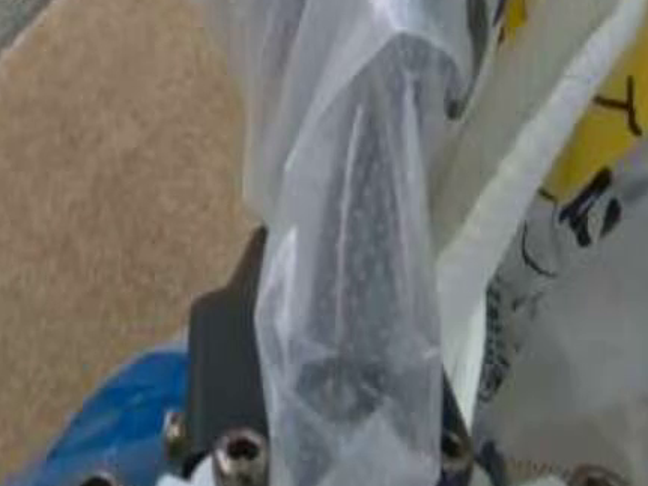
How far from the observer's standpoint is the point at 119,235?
486mm

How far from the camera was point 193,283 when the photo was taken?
484 mm

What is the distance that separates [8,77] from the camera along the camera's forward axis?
0.521 meters

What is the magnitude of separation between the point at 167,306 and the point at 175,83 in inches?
5.86

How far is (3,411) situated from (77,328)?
0.060 m

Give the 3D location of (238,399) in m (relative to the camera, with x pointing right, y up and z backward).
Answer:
(-0.013, -0.017, -0.107)

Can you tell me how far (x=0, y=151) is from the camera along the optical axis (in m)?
0.491

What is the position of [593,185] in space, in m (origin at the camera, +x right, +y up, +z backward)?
(0.066, 0.010, -0.194)

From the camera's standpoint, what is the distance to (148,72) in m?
0.554

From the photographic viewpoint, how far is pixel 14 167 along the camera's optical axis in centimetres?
48.9

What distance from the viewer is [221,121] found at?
1.808ft

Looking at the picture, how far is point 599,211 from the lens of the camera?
202 mm

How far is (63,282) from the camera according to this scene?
46.1 centimetres

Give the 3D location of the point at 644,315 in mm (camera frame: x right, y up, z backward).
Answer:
(90, -16, -222)
